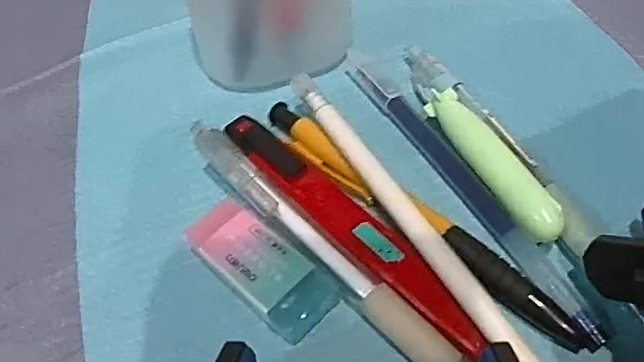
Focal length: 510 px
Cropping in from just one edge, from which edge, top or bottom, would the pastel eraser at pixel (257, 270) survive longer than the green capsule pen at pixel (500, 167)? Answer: Top.
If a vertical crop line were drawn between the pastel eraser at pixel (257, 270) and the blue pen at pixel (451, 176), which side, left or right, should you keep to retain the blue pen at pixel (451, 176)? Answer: Right.
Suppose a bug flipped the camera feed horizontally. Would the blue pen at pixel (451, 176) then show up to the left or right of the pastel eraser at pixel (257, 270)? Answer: Left.
